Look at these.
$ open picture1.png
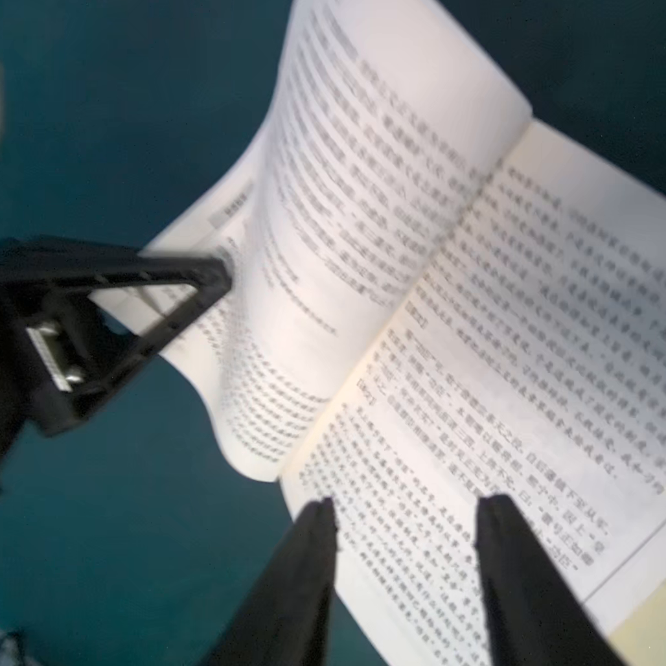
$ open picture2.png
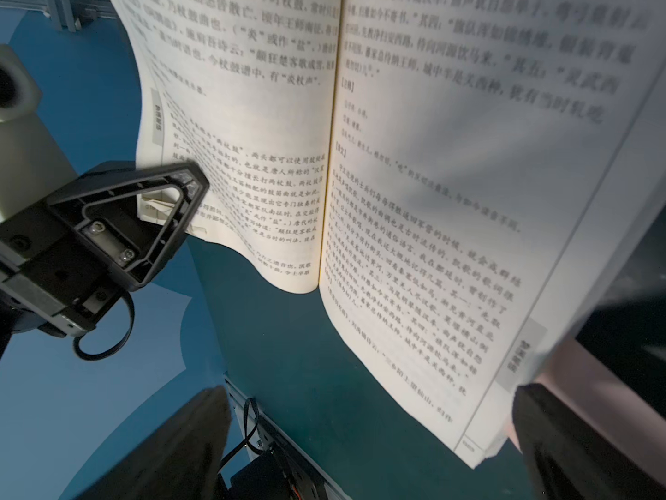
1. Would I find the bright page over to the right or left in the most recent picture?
Left.
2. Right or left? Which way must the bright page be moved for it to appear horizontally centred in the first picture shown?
Left.
